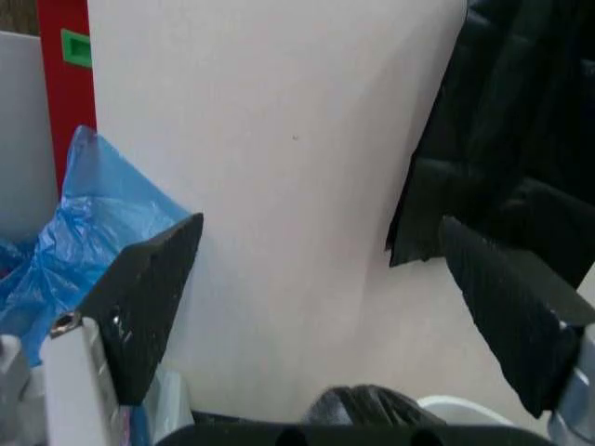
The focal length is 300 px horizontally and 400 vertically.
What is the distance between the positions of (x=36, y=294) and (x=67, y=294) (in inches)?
1.16

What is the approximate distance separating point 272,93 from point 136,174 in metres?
0.220

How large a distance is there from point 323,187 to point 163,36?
262 mm

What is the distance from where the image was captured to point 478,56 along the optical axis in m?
0.332

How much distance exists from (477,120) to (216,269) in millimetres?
410

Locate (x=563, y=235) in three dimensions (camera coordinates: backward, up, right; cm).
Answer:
(-40.7, -1.0, 36.5)

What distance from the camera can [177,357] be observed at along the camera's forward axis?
0.558 meters

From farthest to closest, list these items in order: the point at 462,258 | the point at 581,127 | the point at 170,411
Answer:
the point at 170,411 → the point at 581,127 → the point at 462,258

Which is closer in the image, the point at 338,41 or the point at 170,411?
the point at 338,41

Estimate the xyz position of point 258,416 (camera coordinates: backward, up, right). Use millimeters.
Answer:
(-606, -290, -76)

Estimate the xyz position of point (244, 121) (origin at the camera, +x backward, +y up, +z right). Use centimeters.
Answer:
(-41.8, 10.9, -7.2)

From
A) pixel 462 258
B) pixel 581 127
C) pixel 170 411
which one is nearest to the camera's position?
pixel 462 258

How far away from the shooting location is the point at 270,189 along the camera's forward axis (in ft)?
1.483

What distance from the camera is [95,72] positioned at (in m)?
0.398

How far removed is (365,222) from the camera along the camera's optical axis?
470 mm

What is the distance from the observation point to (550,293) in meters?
0.079

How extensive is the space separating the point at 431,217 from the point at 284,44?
263mm

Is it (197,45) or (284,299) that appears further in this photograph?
(284,299)

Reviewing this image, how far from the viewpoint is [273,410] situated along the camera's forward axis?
23.74 inches

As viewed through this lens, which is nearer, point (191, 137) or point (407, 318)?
point (191, 137)

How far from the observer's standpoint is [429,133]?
1.145ft

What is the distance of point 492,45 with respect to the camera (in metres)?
0.336

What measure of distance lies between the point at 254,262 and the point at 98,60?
0.994 feet
